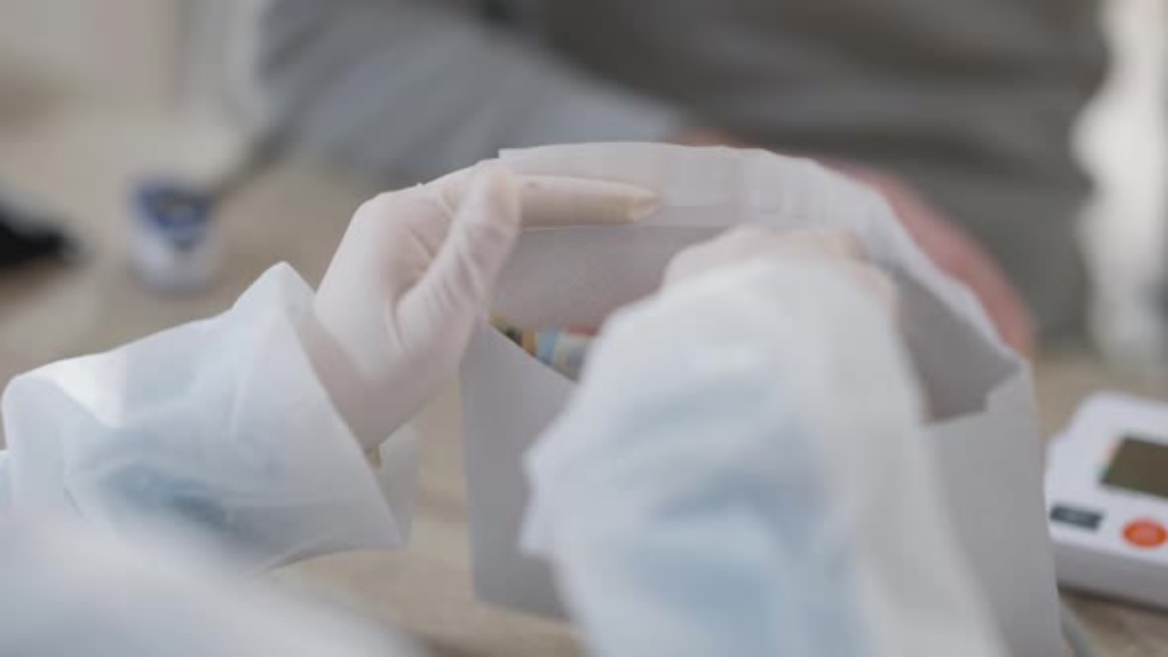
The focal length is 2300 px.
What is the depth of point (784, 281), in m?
0.697
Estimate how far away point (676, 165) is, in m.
0.817
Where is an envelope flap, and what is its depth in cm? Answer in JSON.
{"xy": [713, 208], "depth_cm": 81.7}
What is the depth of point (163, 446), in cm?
81.6
